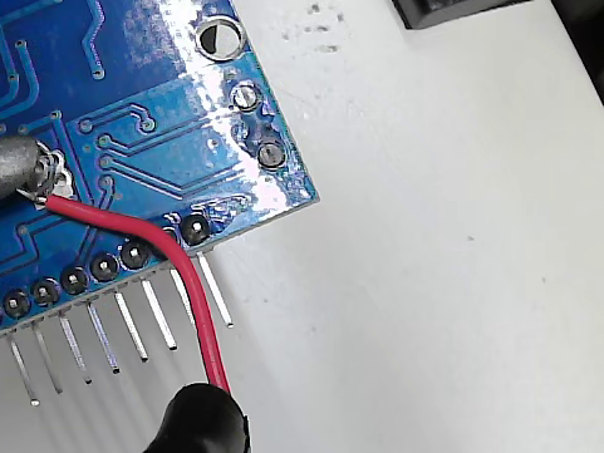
**Question:** How far from the camera would you say the point at (457,367) is? Give it in m. Answer in JSON.
**Answer:** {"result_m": 0.218}

**Question:** Range to the point at (543,33)? Give it in m. Answer in JSON.
**Answer:** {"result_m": 0.238}

**Question:** Calculate the distance from the point at (583,441) to the point at (357,148). Give it in m. Answer in JSON.
**Answer:** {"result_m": 0.101}

**Question:** distance camera the point at (357,148)
Give it in m. Answer in JSON.
**Answer:** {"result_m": 0.223}

**Question:** i need the depth for the point at (583,441)
Give it in m. Answer in JSON.
**Answer:** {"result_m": 0.220}

**Question:** Please compute the straight-line distance between the point at (520,245) and the point at (575,1). Give it in m. Answer in JSON.
**Answer:** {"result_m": 0.073}

**Question:** How far from the camera would you say the point at (561,132) is? Give it in m. Answer in JSON.
**Answer:** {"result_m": 0.233}

**Question:** Between the point at (543,33) and the point at (457,367), how far is it? Give it in m. Answer in JSON.
**Answer:** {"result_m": 0.099}

